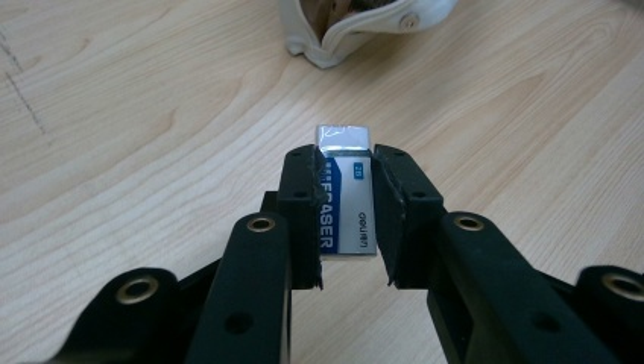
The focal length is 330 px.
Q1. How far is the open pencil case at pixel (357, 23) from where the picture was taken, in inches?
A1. 7.5 inches

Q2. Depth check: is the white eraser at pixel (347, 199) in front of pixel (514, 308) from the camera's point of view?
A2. no

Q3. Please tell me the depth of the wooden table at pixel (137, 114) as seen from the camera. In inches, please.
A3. 8.2 inches

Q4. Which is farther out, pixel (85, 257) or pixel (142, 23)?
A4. pixel (142, 23)

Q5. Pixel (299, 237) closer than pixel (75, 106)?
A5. yes

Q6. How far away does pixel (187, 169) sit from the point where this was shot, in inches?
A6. 7.6 inches

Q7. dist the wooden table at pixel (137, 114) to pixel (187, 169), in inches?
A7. 2.2 inches

